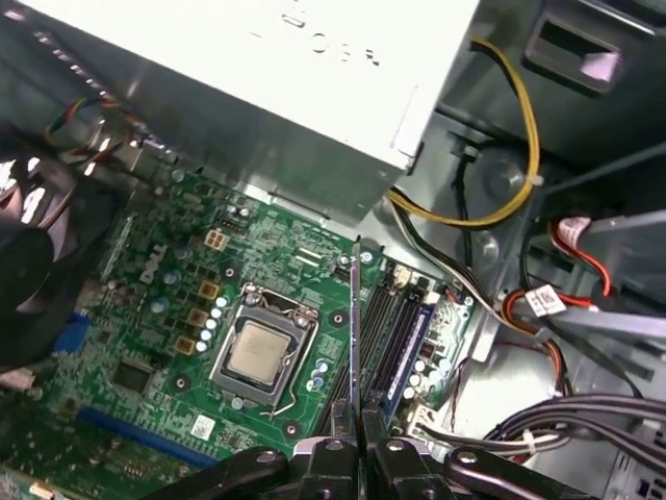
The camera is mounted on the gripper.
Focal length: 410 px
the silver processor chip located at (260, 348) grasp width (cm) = 3.1
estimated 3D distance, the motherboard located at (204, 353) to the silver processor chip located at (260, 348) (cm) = 3.7
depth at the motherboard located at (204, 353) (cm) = 25.9
